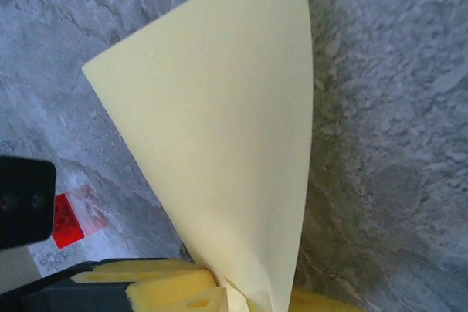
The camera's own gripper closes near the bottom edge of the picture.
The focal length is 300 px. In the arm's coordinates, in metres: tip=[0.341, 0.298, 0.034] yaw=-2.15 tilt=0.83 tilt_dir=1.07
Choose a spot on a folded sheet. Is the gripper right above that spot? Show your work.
Folded sheet: at (232, 116)
Where the gripper would land: (269, 286)
Error right in the picture ≈ -0.017 m
Error up in the picture ≈ 0.052 m
Picture right, in the arm's axes = (cos(yaw), sin(yaw)) = (cos(-2.15), sin(-2.15)) = (-0.547, -0.837)
Picture up, in the arm's axes = (-sin(yaw), cos(yaw)) = (0.837, -0.547)
Move = error right × picture right + error up × picture up = -0.017 × (-0.547, -0.837) + 0.052 × (0.837, -0.547) = (0.053, -0.014) m
Target = tip + move = (0.341, 0.298) + (0.053, -0.014) = (0.394, 0.284) m
Length of the move = √(0.053² + (-0.014)²) = 0.055 m
Lined up (within 0.02 m)? 0.055 ≥ 0.02, so no
